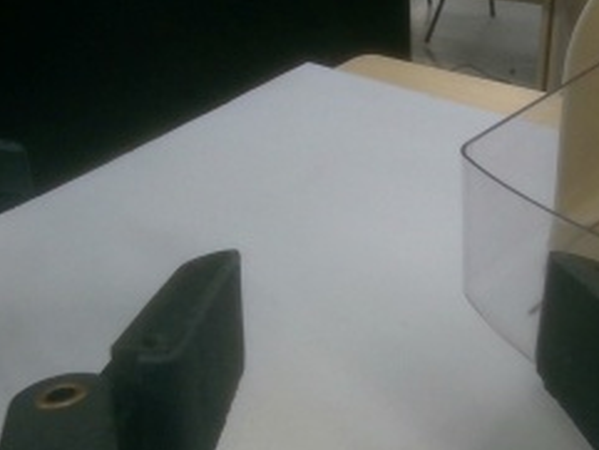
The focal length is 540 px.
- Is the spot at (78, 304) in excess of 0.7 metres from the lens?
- nope
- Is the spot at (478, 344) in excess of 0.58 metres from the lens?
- nope
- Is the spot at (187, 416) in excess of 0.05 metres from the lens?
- yep
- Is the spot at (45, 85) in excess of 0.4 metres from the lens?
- yep
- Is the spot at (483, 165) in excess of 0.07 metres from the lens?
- yep
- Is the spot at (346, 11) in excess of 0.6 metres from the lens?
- yep
